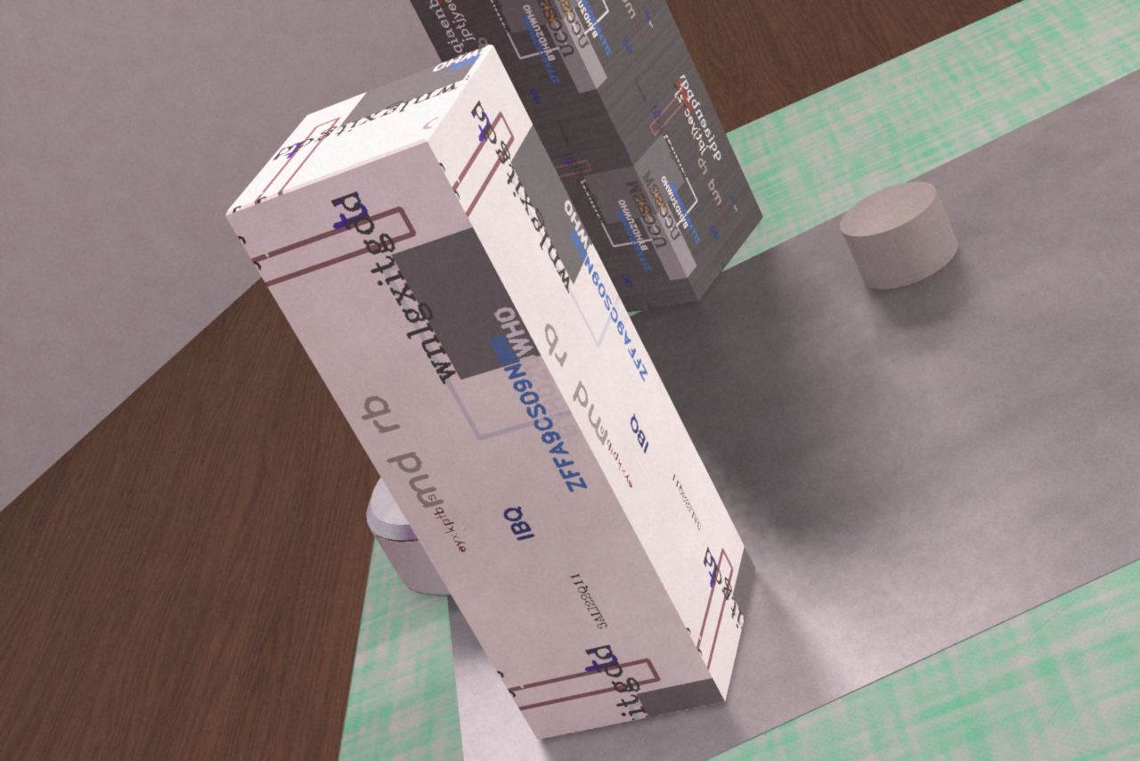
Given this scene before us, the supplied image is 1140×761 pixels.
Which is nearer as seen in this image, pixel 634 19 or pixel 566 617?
pixel 566 617

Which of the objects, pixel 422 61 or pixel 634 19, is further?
pixel 422 61

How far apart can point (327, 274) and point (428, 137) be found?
2.10 inches

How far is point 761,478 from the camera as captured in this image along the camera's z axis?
2.144 ft

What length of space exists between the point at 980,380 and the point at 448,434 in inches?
8.63

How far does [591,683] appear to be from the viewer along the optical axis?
559mm

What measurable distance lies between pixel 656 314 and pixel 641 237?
0.038 m

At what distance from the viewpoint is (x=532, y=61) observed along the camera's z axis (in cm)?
76.8

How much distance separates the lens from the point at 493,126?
0.510m

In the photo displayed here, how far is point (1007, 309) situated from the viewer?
67.7 cm

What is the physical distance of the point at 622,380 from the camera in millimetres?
545

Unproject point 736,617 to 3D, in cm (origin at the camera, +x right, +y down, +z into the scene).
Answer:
(5.3, 7.5, 57.8)

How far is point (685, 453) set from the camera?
57.5 centimetres

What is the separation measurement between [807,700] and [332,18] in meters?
3.566

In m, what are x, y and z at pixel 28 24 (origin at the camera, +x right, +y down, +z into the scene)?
(-1.005, -0.661, 3.365)

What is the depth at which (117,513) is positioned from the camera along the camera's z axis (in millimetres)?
2997

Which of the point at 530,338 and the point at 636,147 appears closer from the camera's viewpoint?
the point at 530,338
